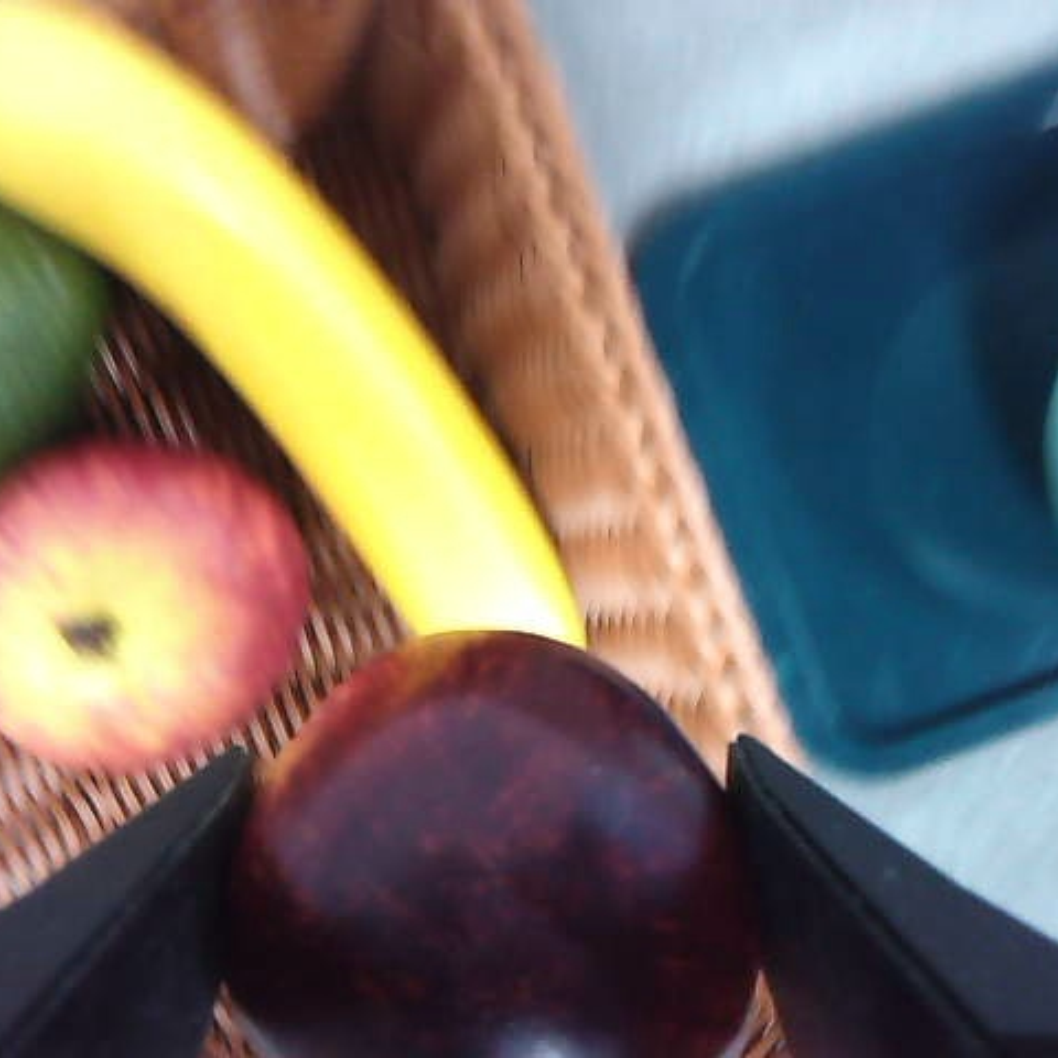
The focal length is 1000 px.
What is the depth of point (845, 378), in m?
0.26
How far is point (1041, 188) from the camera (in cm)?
25.6
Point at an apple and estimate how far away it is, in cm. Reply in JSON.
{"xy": [128, 589], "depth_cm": 19.3}
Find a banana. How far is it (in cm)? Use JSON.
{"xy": [60, 111], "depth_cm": 18.8}
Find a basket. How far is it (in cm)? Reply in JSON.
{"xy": [441, 148], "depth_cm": 22.0}
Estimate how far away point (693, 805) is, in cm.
10.1
